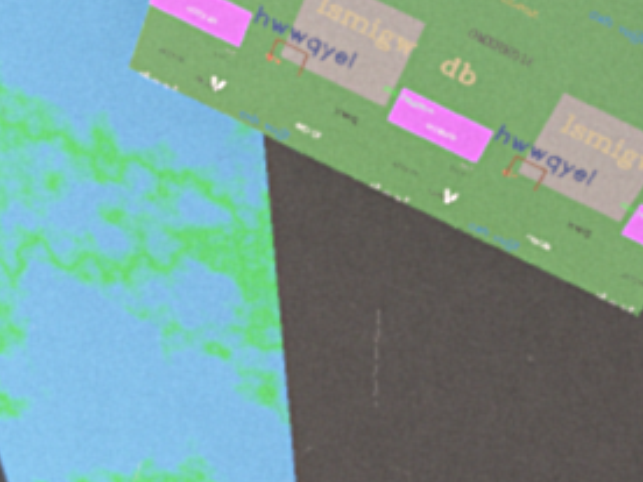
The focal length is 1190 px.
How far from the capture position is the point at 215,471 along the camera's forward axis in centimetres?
57.8

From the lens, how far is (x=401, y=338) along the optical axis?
0.507m

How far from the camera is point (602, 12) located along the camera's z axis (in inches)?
14.90

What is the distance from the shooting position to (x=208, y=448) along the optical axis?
570 mm
